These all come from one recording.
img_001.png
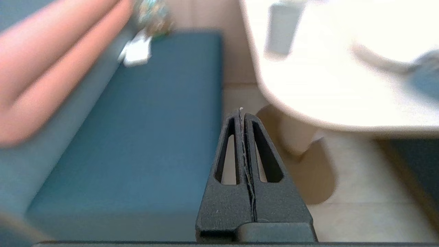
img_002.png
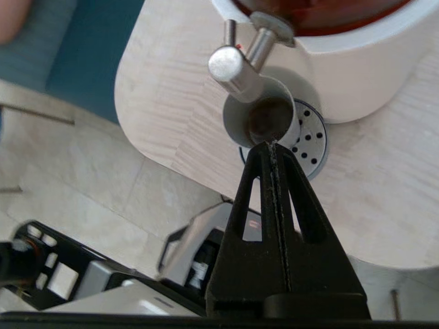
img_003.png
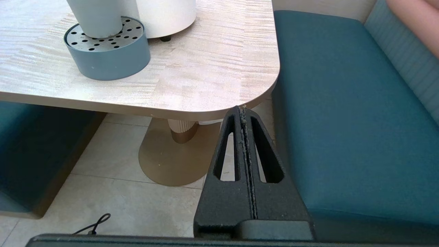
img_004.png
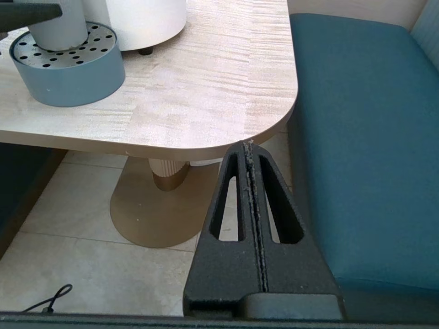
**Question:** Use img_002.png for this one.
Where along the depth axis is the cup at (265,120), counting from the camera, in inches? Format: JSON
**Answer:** {"estimate_in": 12.4}

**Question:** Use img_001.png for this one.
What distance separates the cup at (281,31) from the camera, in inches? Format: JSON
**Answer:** {"estimate_in": 19.8}

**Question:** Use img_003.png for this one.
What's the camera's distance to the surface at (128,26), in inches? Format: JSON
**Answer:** {"estimate_in": 14.7}

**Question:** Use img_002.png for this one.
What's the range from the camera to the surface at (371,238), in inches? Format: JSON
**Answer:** {"estimate_in": 15.2}

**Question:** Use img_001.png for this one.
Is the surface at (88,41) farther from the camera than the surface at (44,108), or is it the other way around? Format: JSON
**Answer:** {"estimate": "surface at (88,41)"}

